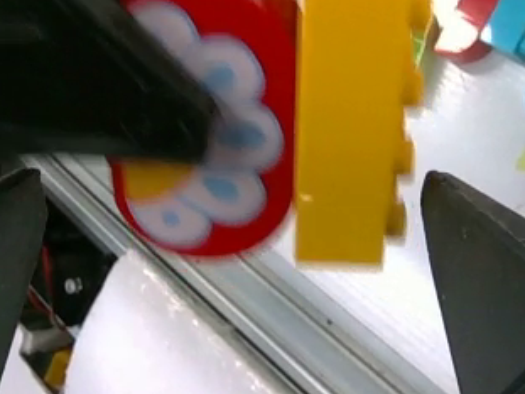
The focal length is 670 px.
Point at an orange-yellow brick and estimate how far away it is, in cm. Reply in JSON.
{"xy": [363, 0], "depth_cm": 11.5}
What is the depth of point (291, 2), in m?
0.13
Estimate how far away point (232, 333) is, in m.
0.45
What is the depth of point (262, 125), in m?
0.13
